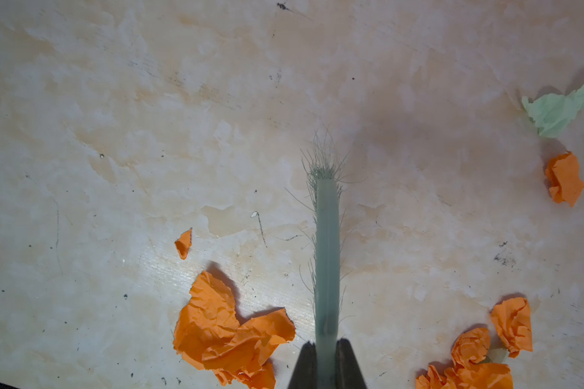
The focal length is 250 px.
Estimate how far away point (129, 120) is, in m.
0.226
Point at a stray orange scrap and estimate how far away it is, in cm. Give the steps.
Location: (225, 347)
Endpoints: (180, 313), (269, 357)
Size in pixels = √((269 − 180)² + (357 − 313)²) = 99 px
True size ≈ 9.6 cm
Depth = focal length × true size / size in pixels = 250 × 9.6 / 99 = 24.2 cm
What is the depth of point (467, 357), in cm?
26.0
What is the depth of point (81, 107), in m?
0.221
